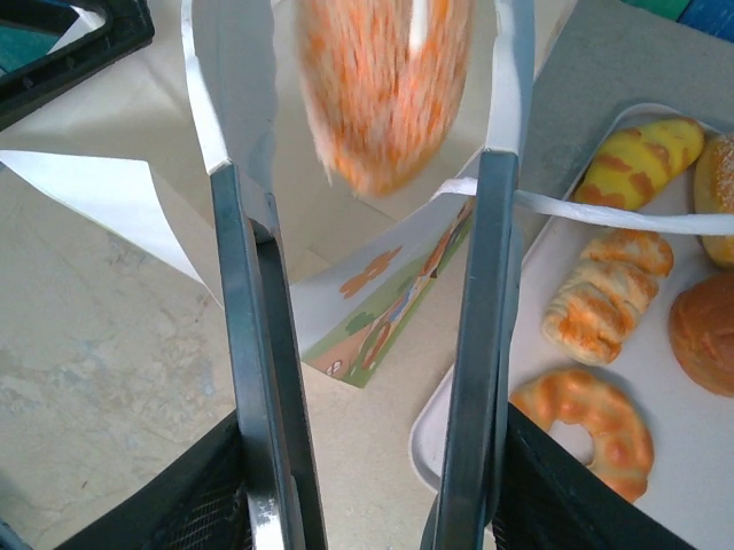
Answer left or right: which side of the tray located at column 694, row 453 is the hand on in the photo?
Left
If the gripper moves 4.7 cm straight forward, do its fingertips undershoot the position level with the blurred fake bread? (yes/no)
Yes
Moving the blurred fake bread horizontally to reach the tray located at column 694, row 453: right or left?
Right
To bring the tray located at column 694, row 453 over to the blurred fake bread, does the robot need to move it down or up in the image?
Up
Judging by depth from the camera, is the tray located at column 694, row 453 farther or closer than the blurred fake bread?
Farther
